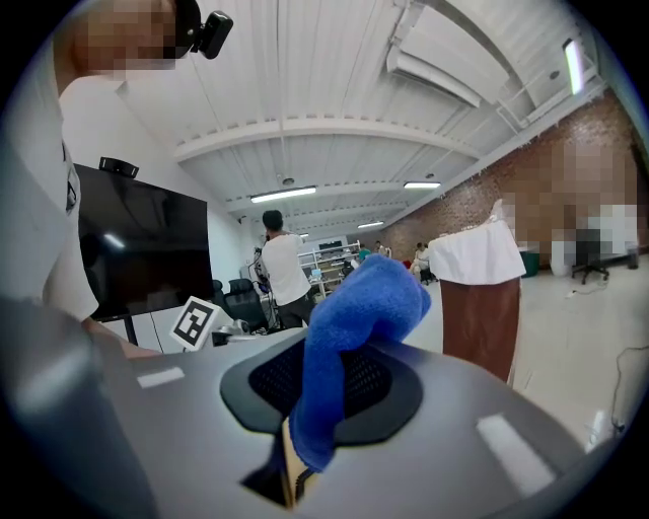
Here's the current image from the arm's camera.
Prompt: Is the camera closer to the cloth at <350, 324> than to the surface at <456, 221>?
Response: Yes

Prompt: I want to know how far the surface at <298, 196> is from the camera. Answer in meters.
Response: ~3.465 meters

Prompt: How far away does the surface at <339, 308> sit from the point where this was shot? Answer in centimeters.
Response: ~7.4 centimeters

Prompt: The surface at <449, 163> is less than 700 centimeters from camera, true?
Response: Yes

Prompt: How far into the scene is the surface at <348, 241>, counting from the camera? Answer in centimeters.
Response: ~513.5 centimeters

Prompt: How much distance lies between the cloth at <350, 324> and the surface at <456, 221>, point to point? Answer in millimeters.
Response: ~4978 millimeters

